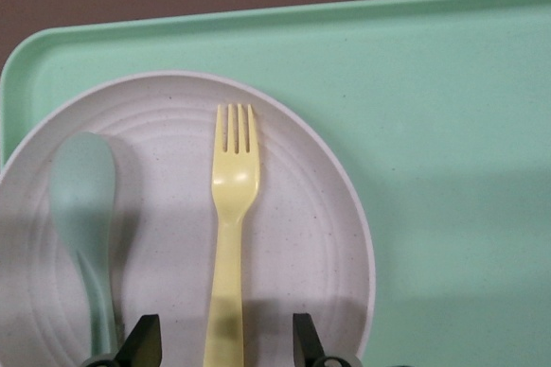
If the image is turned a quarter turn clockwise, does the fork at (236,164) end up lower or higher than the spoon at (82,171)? lower
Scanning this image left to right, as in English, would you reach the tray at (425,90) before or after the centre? after
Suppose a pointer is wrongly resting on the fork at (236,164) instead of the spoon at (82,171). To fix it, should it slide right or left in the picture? left
